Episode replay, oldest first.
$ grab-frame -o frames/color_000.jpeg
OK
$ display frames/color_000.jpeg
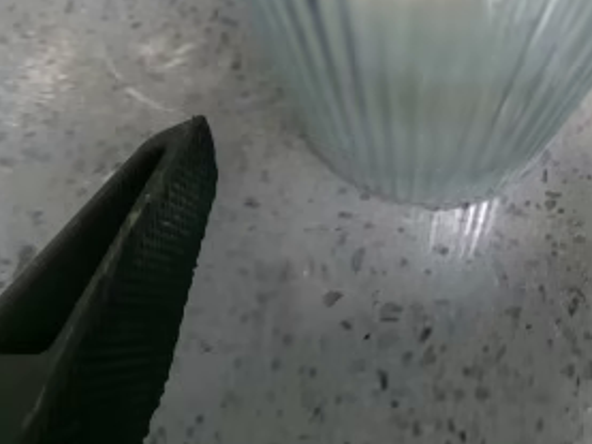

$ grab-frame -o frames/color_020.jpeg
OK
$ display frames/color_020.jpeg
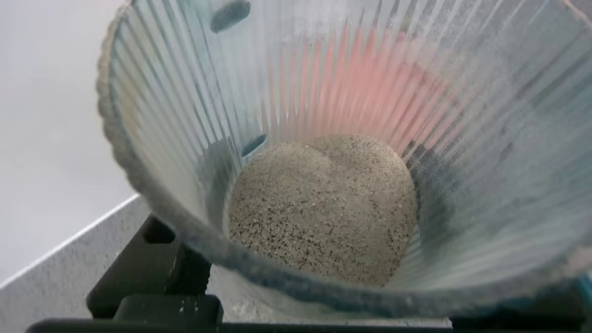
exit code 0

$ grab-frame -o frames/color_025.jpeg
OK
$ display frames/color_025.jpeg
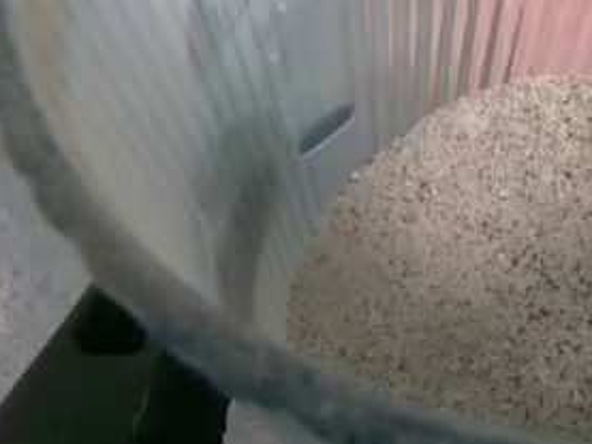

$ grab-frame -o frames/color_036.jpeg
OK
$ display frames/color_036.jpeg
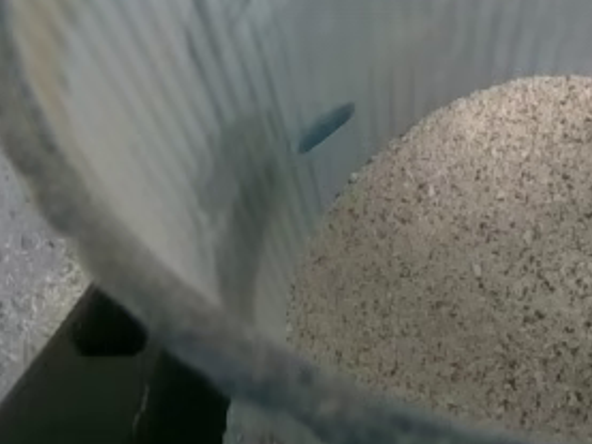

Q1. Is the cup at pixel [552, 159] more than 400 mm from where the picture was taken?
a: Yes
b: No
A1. b

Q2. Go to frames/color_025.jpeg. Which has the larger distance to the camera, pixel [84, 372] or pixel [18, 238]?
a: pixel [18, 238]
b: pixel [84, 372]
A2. a

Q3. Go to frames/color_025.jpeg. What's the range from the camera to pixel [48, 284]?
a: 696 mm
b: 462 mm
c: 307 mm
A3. c

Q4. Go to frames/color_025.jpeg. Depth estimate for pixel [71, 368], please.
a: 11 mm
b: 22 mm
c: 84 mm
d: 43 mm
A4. c

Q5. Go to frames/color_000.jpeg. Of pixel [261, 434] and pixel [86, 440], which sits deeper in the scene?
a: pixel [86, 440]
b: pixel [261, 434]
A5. b

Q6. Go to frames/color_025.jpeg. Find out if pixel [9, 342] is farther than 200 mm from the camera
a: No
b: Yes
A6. b

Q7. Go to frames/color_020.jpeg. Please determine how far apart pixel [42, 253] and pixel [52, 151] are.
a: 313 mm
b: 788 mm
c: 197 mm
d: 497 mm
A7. c

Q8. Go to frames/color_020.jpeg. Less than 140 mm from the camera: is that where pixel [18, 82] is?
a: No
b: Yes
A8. a

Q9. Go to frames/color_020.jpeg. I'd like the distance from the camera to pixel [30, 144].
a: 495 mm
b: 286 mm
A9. b

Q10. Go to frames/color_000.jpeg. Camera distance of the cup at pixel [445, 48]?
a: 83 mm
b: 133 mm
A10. a

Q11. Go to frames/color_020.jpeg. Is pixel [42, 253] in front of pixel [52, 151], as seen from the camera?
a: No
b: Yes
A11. a

